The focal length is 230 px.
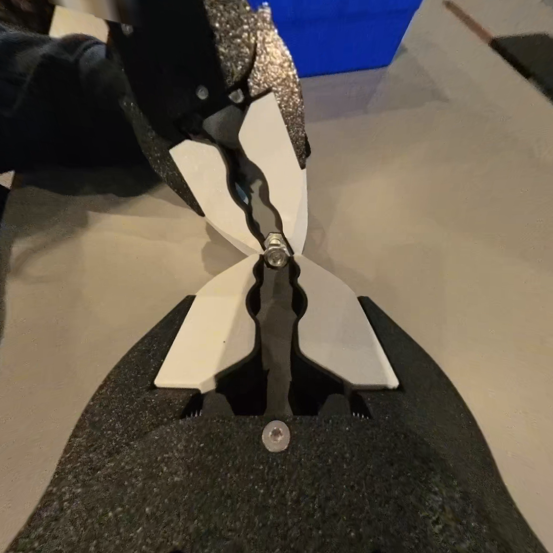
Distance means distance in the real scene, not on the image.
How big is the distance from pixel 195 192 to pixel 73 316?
0.400 ft

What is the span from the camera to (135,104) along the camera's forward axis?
0.124 metres

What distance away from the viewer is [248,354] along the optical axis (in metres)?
0.070

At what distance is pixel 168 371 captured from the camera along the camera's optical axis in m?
0.065

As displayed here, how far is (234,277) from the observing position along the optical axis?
0.105 meters

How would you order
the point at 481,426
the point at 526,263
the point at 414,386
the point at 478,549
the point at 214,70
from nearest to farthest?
the point at 478,549 → the point at 414,386 → the point at 214,70 → the point at 481,426 → the point at 526,263

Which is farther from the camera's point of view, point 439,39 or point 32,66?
point 439,39

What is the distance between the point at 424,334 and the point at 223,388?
15.6 cm

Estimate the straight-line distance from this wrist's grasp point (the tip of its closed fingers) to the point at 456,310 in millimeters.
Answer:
142

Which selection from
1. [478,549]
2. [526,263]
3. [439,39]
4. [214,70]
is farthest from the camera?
[439,39]

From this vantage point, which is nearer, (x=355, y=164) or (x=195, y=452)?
(x=195, y=452)

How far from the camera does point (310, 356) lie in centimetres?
6.9

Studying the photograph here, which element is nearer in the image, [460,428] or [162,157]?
[460,428]

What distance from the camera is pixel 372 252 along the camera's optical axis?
0.190m

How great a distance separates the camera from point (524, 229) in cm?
20.4

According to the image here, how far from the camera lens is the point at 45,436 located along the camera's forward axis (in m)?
0.133

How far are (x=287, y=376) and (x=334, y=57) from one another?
0.338 metres

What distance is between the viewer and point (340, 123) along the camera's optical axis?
251 millimetres

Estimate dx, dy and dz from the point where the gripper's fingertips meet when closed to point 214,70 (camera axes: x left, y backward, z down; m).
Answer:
(0.031, 0.028, -0.091)

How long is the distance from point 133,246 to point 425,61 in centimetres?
42.0

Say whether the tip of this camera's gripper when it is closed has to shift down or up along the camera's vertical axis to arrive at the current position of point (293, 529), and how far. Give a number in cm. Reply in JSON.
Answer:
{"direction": "down", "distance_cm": 5.1}

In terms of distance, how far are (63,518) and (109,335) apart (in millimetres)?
141

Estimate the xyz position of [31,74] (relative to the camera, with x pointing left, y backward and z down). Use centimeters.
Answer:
(17.1, -16.2, -14.0)

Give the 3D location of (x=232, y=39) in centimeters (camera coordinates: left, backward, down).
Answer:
(2.1, -10.9, -11.2)

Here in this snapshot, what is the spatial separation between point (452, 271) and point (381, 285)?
0.061 m

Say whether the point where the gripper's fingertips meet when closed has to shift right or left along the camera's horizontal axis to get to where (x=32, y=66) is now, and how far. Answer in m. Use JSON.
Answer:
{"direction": "left", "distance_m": 0.170}

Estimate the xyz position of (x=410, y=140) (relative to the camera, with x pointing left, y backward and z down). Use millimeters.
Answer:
(-141, -244, -142)
